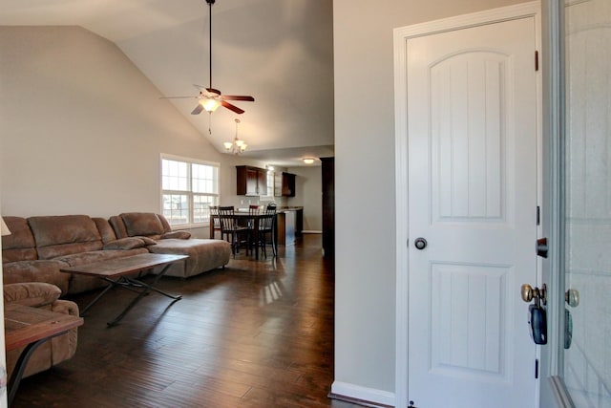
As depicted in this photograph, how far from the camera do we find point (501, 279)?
5.02 feet

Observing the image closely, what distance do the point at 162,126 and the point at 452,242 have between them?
5858 mm

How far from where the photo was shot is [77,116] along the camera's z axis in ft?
15.0

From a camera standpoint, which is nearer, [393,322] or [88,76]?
[393,322]

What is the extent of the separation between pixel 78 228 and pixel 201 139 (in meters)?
3.40

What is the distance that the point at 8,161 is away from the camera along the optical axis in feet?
12.3

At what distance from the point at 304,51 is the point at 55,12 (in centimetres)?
304

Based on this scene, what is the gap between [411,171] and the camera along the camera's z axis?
5.47ft

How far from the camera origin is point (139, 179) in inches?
218

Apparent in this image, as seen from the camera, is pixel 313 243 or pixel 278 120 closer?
pixel 278 120

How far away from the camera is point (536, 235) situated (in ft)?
4.82

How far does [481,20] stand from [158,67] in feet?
17.4

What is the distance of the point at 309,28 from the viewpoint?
13.5ft

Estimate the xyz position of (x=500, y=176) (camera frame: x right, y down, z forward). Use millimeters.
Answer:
(959, -136, 1528)

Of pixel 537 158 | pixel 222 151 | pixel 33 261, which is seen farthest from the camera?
pixel 222 151

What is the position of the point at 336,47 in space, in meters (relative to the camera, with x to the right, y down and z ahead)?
(0.18, -0.92, 1.83)

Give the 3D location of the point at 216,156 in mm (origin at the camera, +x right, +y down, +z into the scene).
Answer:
(-2142, -1145, 7469)

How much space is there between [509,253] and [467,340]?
0.49m

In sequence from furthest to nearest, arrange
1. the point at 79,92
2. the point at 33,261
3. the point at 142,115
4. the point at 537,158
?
the point at 142,115, the point at 79,92, the point at 33,261, the point at 537,158

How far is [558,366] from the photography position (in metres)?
0.66

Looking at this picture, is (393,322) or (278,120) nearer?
(393,322)

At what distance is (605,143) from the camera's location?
1.64ft

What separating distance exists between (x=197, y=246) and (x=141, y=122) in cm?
262
